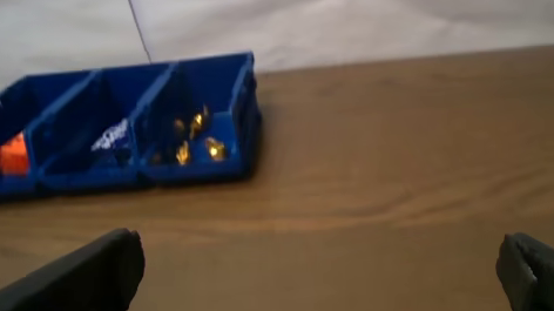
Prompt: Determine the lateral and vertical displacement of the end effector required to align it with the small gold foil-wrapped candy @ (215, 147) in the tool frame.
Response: 4.9 in left and 6.2 in down.

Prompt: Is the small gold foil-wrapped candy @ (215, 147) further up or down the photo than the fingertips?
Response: Up.

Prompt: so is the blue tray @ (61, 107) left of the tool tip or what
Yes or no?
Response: Yes.

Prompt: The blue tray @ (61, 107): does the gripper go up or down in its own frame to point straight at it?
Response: Down.

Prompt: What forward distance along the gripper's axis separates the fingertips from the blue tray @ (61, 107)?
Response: 10.9 in.

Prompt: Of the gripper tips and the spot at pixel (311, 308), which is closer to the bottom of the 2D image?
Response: The spot at pixel (311, 308).

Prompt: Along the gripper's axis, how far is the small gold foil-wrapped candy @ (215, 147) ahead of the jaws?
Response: 11.1 in.

